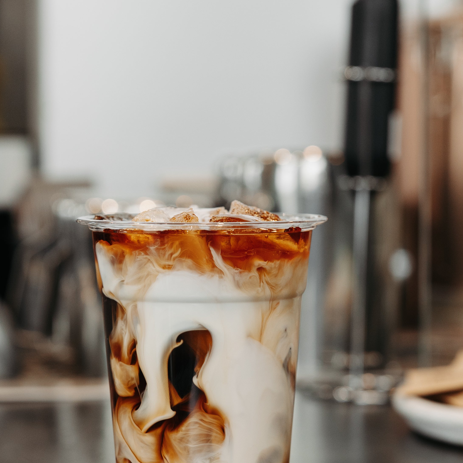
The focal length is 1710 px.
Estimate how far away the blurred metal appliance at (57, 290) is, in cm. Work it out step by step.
Endpoints: (64, 184), (78, 374)
Real size ≈ 12.3 cm
Size in the image = √((78 − 64)² + (374 − 184)²) = 191 px
Depth = focal length × real size / size in the image = 1710 × 12.3 / 191 = 110.1 cm
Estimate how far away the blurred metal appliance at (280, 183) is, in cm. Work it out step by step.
Endpoints: (218, 179), (330, 181)
Real size ≈ 6.5 cm
Size in the image = √((330 − 218)² + (181 − 179)²) = 112 px
Depth = focal length × real size / size in the image = 1710 × 6.5 / 112 = 99.2 cm
